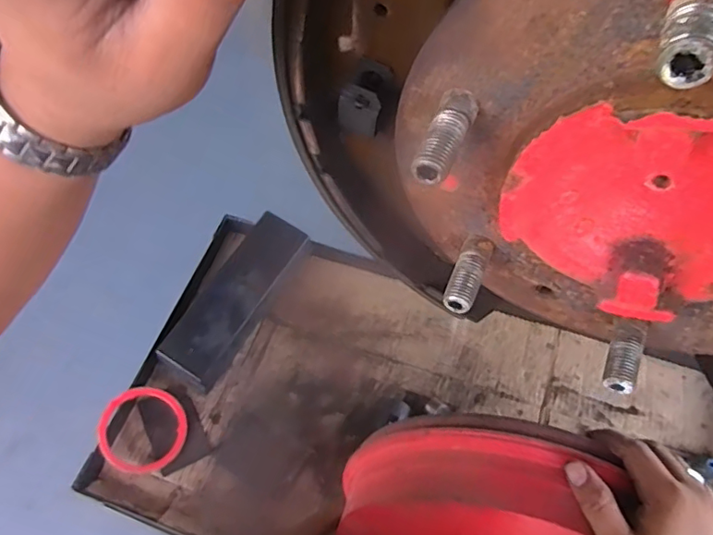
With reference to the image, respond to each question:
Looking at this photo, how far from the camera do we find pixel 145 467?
69.9cm

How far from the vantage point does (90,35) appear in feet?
0.460

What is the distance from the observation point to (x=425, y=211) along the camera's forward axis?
23.1cm

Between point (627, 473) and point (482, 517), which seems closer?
point (627, 473)

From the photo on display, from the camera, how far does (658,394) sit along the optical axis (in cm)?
79.1

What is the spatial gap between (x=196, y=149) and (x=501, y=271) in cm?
148.6

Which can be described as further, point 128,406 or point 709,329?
point 128,406

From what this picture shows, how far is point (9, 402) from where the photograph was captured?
4.848 ft

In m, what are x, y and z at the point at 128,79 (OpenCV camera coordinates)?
(-0.063, -0.052, 0.148)

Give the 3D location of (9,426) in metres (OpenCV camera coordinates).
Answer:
(-0.978, 0.448, 1.471)

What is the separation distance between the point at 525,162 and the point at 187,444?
2.189ft

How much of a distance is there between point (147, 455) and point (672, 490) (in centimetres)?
60.8

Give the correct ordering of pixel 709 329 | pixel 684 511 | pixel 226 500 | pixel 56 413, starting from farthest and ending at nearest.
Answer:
pixel 56 413, pixel 226 500, pixel 684 511, pixel 709 329

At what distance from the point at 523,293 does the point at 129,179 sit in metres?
1.522

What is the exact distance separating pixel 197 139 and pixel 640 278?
1.535 meters

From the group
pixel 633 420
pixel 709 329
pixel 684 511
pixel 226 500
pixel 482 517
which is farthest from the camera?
pixel 633 420

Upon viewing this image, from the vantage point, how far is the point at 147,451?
0.717 metres

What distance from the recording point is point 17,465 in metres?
1.473

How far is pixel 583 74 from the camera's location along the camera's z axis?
0.157 meters

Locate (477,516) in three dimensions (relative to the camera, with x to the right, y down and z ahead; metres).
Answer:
(0.099, 0.204, 0.449)

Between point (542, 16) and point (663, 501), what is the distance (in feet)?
1.162

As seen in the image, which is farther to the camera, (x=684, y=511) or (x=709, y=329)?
(x=684, y=511)

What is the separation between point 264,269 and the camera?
815mm
